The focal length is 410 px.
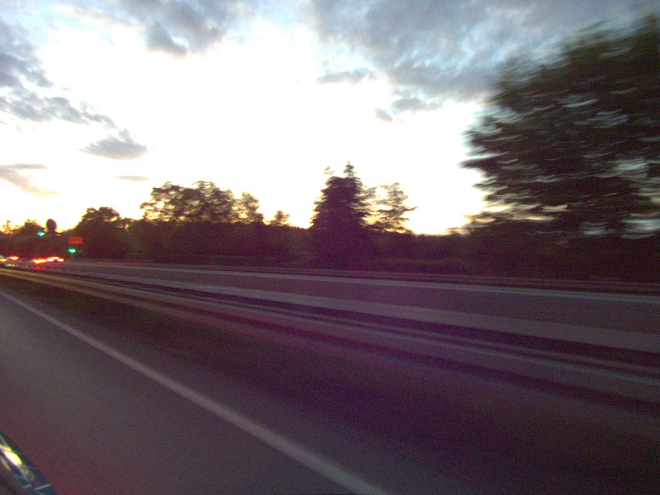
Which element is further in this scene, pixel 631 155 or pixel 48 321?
pixel 631 155

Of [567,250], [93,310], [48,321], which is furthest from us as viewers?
[567,250]

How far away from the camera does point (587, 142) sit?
55.5 feet

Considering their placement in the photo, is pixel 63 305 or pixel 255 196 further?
pixel 255 196

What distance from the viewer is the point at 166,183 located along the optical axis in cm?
6401

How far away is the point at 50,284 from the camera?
15767mm

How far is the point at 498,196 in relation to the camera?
21.0 meters

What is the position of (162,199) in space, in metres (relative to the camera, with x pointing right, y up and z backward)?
(-24.60, 6.86, -60.87)

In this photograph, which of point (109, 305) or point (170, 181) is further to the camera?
point (170, 181)

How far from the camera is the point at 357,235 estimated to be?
126 feet

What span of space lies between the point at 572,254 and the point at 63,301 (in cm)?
2006

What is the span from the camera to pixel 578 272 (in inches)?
724

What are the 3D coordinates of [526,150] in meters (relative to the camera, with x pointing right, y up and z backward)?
(8.84, 4.26, -18.42)

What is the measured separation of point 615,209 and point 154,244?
5941 centimetres

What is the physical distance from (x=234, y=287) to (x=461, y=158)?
18030mm

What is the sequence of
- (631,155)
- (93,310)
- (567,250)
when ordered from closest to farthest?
(93,310) → (631,155) → (567,250)

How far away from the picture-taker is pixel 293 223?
59.4 m

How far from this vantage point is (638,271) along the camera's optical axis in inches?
679

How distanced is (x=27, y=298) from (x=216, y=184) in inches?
1849

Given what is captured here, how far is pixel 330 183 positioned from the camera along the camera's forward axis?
4027cm

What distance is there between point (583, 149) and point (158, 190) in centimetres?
5758

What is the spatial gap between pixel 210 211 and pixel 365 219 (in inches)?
881

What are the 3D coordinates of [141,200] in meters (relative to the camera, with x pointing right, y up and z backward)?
(-28.02, 6.83, -61.69)
